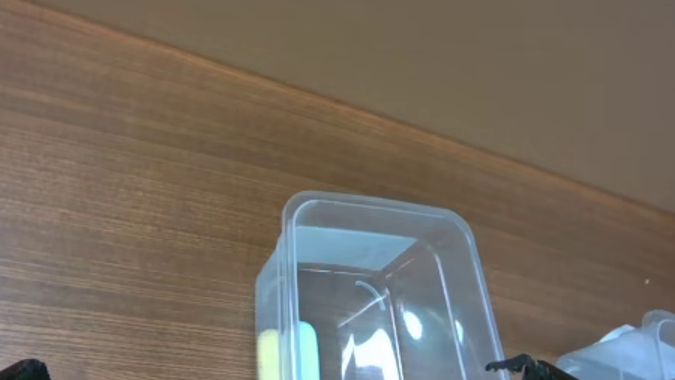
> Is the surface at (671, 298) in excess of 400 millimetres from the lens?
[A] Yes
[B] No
A
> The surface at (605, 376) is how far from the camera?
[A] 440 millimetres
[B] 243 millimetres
A
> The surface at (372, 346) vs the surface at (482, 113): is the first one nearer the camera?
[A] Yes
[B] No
A
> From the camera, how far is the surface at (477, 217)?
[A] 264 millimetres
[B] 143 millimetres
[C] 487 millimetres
C
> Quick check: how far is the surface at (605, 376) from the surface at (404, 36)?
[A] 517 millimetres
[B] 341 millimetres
B
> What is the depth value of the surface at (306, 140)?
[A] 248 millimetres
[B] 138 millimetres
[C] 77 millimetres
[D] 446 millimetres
D
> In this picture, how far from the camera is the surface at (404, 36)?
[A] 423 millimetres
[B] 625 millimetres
A
